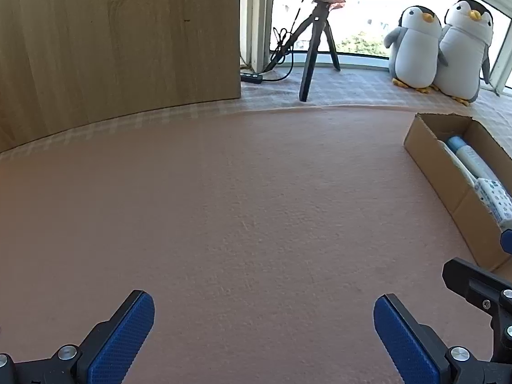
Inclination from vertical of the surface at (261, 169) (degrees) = 90
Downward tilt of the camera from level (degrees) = 49
